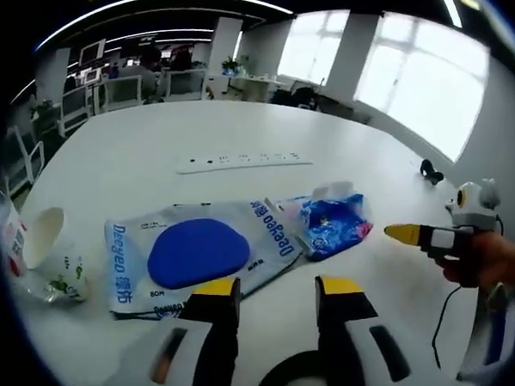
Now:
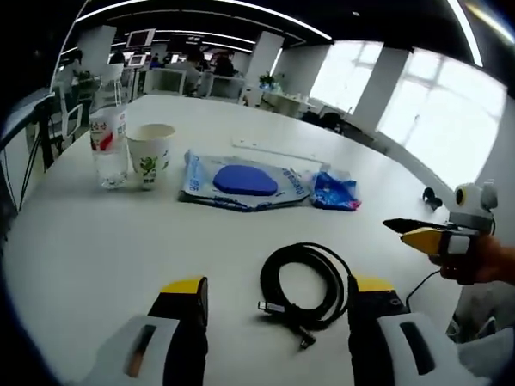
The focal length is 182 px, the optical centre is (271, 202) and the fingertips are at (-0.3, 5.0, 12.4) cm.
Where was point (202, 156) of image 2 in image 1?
[128, 222]
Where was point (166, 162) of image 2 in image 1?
[77, 268]
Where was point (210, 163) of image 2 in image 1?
[141, 231]
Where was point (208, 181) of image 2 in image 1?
[143, 274]
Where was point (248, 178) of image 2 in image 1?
[202, 246]
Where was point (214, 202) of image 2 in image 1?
[158, 316]
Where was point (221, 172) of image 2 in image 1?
[158, 247]
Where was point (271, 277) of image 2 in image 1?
out of view
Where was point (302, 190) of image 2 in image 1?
[289, 246]
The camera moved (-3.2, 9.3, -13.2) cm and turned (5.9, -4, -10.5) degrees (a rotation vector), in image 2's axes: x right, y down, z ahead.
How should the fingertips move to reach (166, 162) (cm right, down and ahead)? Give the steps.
Match in image 1: (77, 268)
Lens distortion: too large to triangulate
Estimated depth ≈ 22.1 cm
Right of the camera ≈ -14.8 cm
Down from the camera ≈ -5.6 cm
Offset = (right, down, depth) − fingertips = (-14.8, -5.6, 22.1) − (-0.3, 5.0, 12.4) = (-14.5, -10.6, 9.7) cm
Would closing now pinch that exact spot? no
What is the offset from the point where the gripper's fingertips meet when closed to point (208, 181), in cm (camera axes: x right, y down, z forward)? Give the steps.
Match in image 1: (143, 274)
Lens distortion: too large to triangulate
Estimated depth ≈ 27.4 cm
Right of the camera ≈ -10.0 cm
Down from the camera ≈ -3.2 cm
Offset = (right, down, depth) − fingertips = (-10.0, -3.2, 27.4) − (-0.3, 5.0, 12.4) = (-9.7, -8.2, 15.0) cm
Would closing now pinch that exact spot? no
